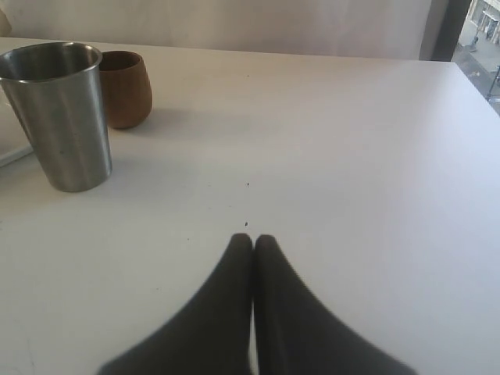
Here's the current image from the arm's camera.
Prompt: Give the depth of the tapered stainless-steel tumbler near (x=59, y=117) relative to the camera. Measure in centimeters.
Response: about 31.3 cm

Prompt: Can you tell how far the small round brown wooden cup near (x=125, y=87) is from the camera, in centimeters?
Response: about 42.3 cm

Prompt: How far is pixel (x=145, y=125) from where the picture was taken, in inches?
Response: about 18.6 in

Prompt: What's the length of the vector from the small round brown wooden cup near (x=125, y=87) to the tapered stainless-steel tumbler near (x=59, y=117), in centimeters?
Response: about 12.2 cm

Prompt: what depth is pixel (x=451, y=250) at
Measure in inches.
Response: about 12.5 in

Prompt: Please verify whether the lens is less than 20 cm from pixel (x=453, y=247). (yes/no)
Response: no

